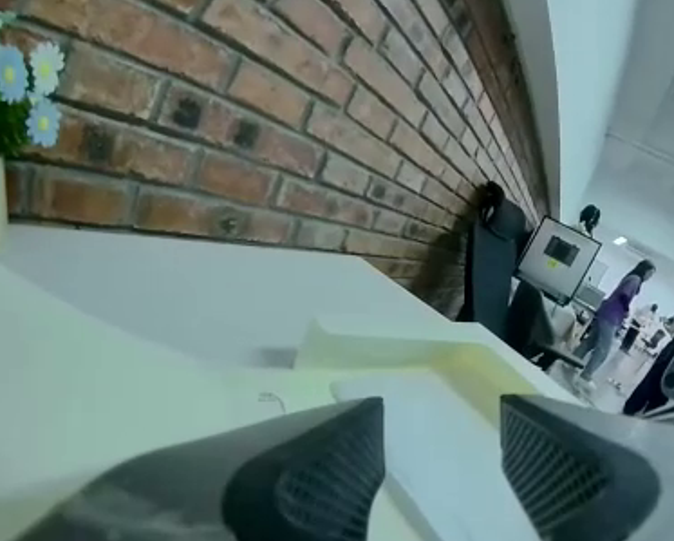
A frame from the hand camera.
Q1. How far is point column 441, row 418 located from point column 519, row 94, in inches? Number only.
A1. 38.8

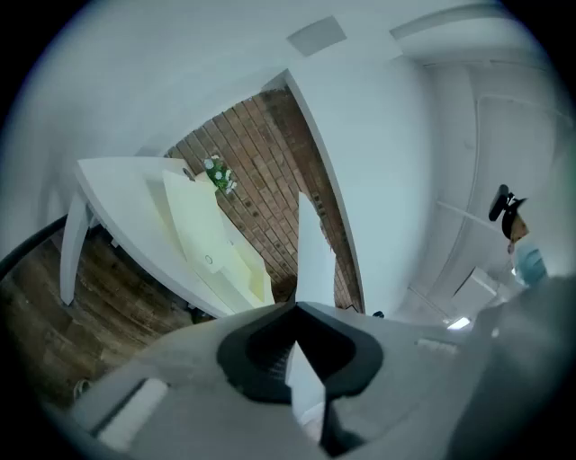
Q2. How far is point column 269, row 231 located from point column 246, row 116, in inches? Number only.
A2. 27.7

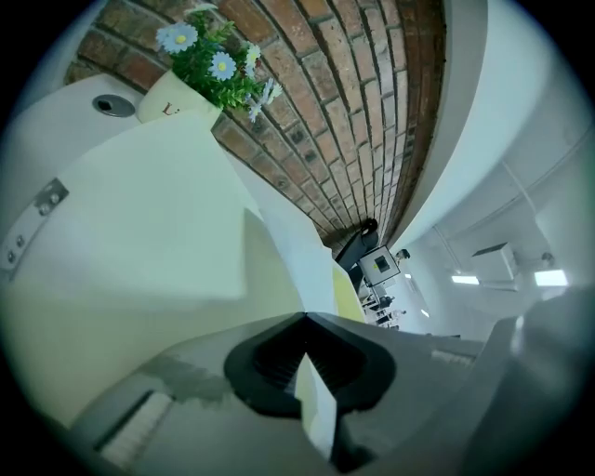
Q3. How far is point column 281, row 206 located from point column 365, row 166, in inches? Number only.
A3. 15.0

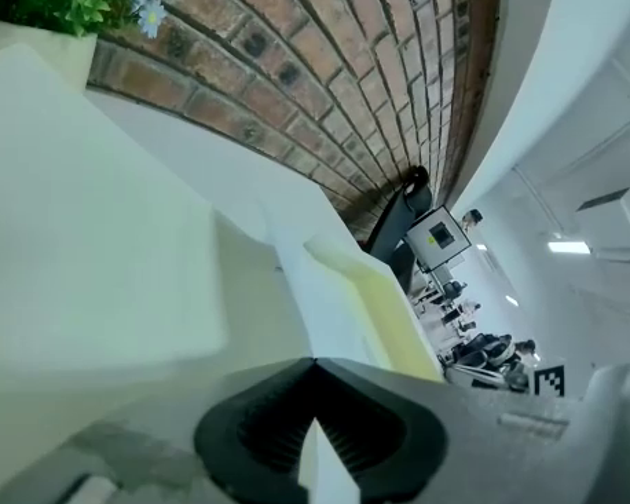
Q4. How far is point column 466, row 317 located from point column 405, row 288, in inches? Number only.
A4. 143.8

